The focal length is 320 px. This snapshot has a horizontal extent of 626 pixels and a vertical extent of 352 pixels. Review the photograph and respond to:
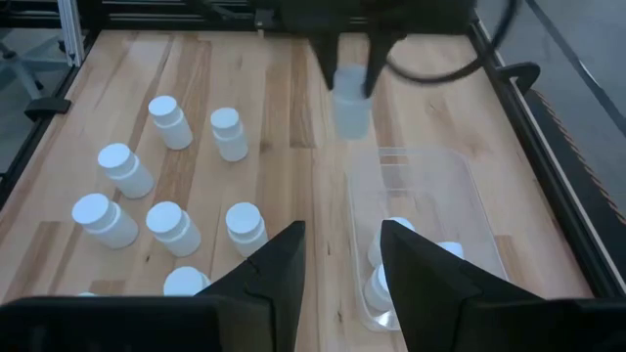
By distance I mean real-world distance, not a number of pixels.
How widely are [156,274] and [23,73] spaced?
70.45 inches

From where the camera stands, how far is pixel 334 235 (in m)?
0.398

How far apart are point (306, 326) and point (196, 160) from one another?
0.877 ft

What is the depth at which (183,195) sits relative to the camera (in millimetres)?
420

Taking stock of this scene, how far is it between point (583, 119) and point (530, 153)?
1692 millimetres

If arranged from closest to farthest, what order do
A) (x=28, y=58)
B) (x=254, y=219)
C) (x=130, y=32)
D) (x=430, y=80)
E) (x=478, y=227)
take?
(x=254, y=219)
(x=478, y=227)
(x=430, y=80)
(x=130, y=32)
(x=28, y=58)

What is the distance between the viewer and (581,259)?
38.5 cm

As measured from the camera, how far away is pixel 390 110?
519mm

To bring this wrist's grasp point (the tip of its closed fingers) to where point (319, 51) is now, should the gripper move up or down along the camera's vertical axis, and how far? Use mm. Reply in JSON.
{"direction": "up", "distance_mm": 135}

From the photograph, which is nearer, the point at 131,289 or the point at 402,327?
the point at 402,327

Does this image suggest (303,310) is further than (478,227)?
No

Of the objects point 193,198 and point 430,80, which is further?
point 430,80

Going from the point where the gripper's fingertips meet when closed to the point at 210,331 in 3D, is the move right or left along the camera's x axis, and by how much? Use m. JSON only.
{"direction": "left", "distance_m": 0.022}

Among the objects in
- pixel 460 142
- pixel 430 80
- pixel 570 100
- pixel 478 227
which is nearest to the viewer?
pixel 478 227

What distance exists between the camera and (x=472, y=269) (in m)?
0.069

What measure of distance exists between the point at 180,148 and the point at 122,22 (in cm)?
34.1

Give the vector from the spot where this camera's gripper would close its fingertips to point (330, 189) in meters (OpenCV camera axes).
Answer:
(0.011, -0.003, 0.325)

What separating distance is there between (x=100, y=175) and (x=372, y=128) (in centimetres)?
39.6

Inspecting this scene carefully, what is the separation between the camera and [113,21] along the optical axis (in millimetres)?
602

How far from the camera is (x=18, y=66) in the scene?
1.515m

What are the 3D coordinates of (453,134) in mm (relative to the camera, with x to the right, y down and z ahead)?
(218, -68, 495)

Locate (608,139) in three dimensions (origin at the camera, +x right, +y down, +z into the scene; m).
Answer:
(1.523, -0.199, 1.626)

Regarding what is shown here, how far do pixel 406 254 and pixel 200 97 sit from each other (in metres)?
0.508

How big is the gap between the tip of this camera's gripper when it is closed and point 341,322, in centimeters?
27.3

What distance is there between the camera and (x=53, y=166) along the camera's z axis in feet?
1.432

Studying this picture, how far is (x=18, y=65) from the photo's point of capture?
1517 millimetres

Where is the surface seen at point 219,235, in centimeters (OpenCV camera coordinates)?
(-11.7, 7.1, 39.3)
